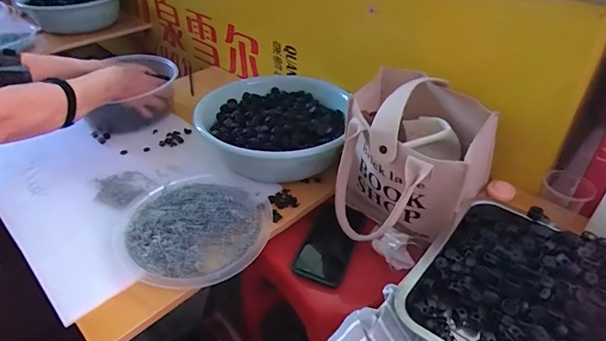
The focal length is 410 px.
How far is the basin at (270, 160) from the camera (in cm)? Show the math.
Endpoints: (192, 120), (344, 120)
True span ≈ 28.8 cm
Apparent span = 344 - 192 = 152 px
Distance from the camera = focal length * true span / apparent span = 410 * 28.8 / 152 = 77.7 cm
